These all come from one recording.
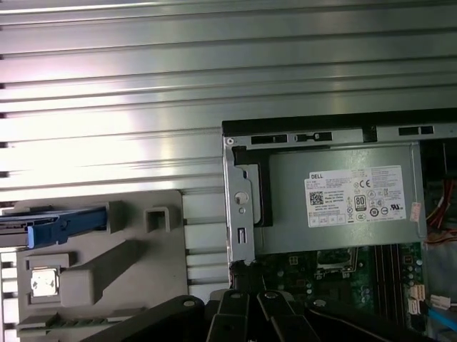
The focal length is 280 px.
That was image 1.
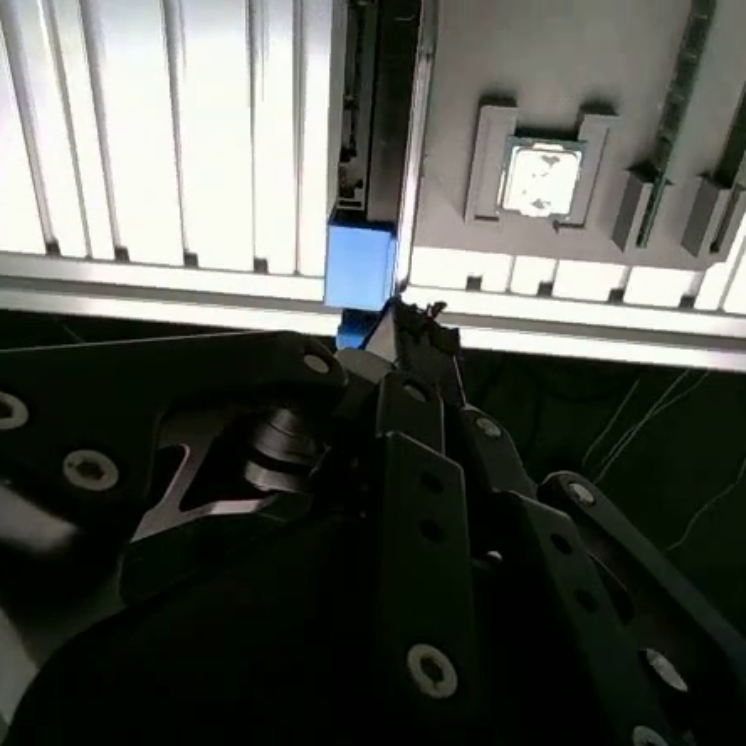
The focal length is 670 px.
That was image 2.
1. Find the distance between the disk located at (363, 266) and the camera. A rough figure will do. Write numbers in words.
twenty centimetres
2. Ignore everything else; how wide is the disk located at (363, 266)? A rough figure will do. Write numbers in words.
two centimetres
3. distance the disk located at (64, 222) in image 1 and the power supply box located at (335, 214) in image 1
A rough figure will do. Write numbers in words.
twenty-three centimetres
